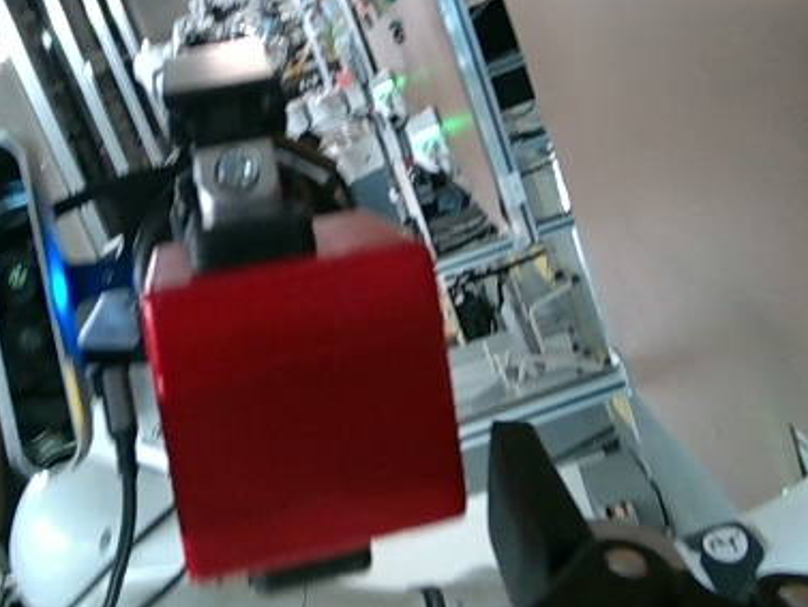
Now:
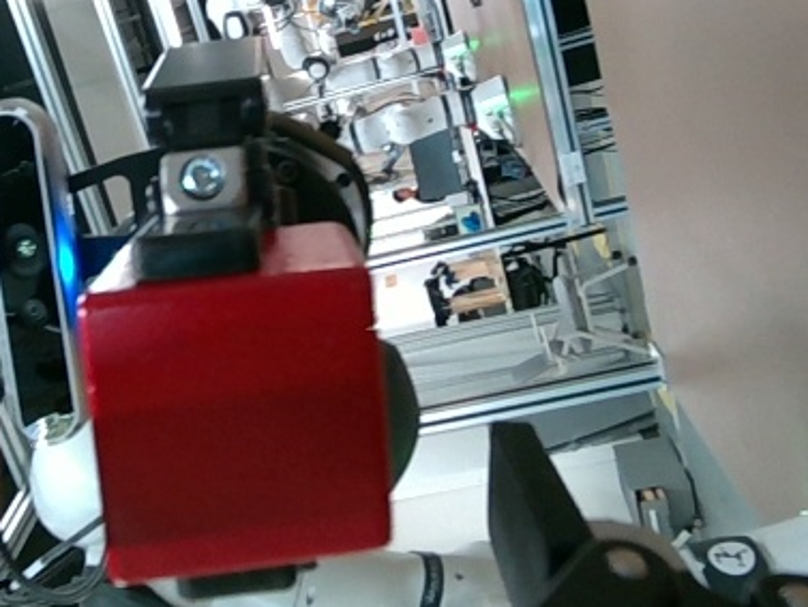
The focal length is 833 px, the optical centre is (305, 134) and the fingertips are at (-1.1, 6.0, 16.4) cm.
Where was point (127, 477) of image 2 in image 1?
[204, 454]
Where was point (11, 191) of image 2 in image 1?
[0, 222]
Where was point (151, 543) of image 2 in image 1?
[227, 530]
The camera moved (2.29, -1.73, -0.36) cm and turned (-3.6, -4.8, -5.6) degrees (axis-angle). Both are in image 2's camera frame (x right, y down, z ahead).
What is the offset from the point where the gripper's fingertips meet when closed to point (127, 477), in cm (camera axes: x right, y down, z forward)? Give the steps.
Same point in image 1: (204, 454)
Lens distortion: small
With the camera's turn undone = (204, 454) rotated by (3.6, 4.8, 5.6) degrees = (248, 385)
Disparity in x = 248 - 127 = 121 px
Pixels from centre = 248 - 305 = -57 px
Depth = (focal length * move right - pixels from centre * move ahead) / disparity = (833 * 2.29 - (-57) * (-0.36)) / 121 = (1907.57 - 20.52) / 121 = 1887.05 / 121 = 15.6 cm
Right of the camera = (x - centre x) * depth / focal length = (127 - 305) * 15.6 / 833 = -3.3 cm
Down from the camera = (y - centre y) * depth / focal length = (477 - 134) * 15.6 / 833 = 6.4 cm
Offset = (right, down, depth) - fingertips = (-3.3, 6.4, 15.6) - (-1.1, 6.0, 16.4) = (-2.2, 0.4, -0.8) cm
Between the fingers? maybe
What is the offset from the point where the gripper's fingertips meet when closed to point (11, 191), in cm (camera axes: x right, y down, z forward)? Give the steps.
Same point in image 1: (0, 222)
Lens distortion: small
With the camera's turn undone = (0, 222) rotated by (3.6, 4.8, 5.6) degrees = (73, 142)
Disparity in x = 73 - 11 = 62 px
Pixels from centre = 73 - 305 = -232 px
Depth = (focal length * move right - pixels from centre * move ahead) / disparity = (833 * 2.29 - (-232) * (-0.36)) / 62 = (1907.57 - 83.52) / 62 = 1824.05 / 62 = 29.4 cm
Right of the camera = (x - centre x) * depth / focal length = (11 - 305) * 29.4 / 833 = -10.4 cm
Down from the camera = (y - centre y) * depth / focal length = (191 - 134) * 29.4 / 833 = 2.0 cm
Offset = (right, down, depth) - fingertips = (-10.4, 2.0, 29.4) - (-1.1, 6.0, 16.4) = (-9.3, -4.0, 13.0) cm
Between the fingers? no
